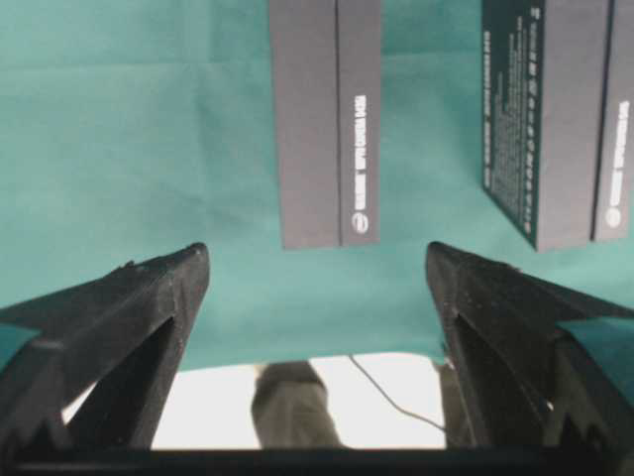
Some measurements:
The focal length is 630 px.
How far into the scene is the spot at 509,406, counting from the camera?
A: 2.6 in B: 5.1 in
B

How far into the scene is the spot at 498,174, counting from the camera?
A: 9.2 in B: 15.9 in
B

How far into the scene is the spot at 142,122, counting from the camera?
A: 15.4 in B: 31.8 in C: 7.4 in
A

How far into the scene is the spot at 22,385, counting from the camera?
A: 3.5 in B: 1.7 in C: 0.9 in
A

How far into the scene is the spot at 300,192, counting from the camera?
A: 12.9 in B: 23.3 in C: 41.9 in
A

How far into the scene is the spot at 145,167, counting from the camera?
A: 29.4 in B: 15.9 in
B

